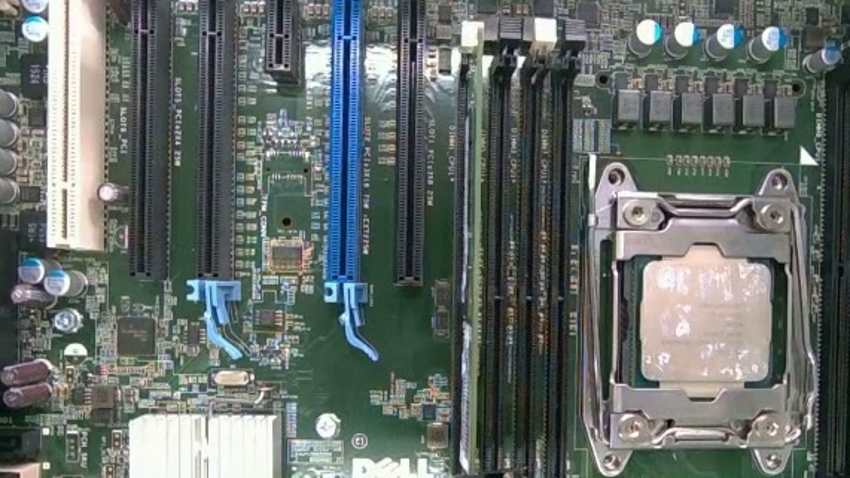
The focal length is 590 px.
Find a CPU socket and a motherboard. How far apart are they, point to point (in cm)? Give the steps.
CPU socket: pixel (700, 353), depth: about 18.9 cm
Motherboard: pixel (359, 227), depth: about 18.9 cm
Gap in the image plane: about 11.8 cm
Depth gap = 18.9 - 18.9 = 0.0 cm
Straight-line distance = sqrt(gap in the image plane^2 + depth gap^2) = sqrt(11.8^2 + 0.0^2) = 11.8 cm
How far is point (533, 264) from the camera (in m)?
0.19
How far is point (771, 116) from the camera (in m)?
0.19
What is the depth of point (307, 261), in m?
0.19
